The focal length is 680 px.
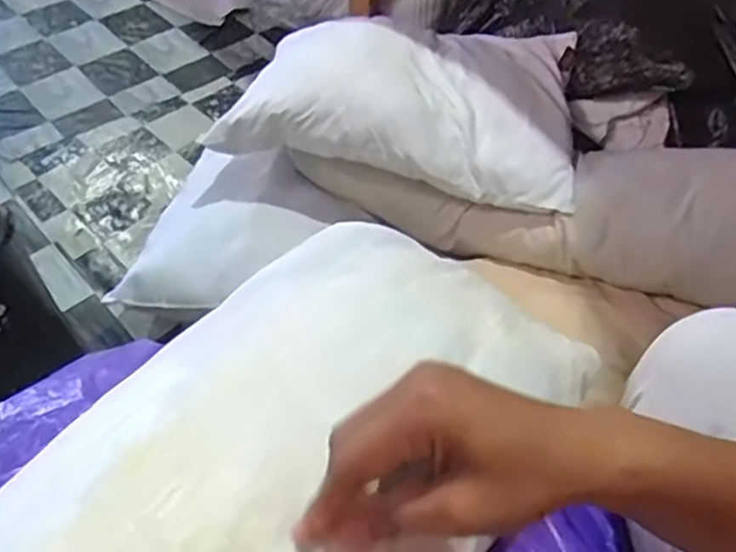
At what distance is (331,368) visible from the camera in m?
0.403

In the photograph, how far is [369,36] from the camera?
1.110m

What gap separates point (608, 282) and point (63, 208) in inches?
41.11

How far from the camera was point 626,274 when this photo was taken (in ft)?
3.484

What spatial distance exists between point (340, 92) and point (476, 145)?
0.772 ft

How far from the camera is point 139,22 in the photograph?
6.185 feet

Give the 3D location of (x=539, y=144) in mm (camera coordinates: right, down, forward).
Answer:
(281, -216, 1106)

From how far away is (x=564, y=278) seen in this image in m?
1.118

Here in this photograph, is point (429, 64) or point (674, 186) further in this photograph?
point (429, 64)

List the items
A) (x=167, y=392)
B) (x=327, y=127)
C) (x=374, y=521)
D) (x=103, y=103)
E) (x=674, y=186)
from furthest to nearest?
1. (x=103, y=103)
2. (x=327, y=127)
3. (x=674, y=186)
4. (x=167, y=392)
5. (x=374, y=521)

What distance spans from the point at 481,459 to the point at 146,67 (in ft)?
5.391

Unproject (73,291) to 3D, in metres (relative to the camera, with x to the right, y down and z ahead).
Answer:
(-0.523, 0.027, 1.200)

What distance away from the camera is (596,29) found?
127.4 centimetres

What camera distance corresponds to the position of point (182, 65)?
1759 millimetres

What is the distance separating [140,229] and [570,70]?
2.876ft

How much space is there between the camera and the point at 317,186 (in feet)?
4.118

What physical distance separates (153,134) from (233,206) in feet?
1.500

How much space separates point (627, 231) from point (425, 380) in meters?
0.840

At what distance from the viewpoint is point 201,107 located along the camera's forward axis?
1602 millimetres

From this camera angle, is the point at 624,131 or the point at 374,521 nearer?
the point at 374,521

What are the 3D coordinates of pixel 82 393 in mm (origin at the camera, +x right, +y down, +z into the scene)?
(-214, 88, 507)

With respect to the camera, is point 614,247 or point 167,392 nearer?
point 167,392

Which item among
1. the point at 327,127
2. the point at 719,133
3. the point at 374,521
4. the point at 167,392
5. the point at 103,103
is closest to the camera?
the point at 374,521
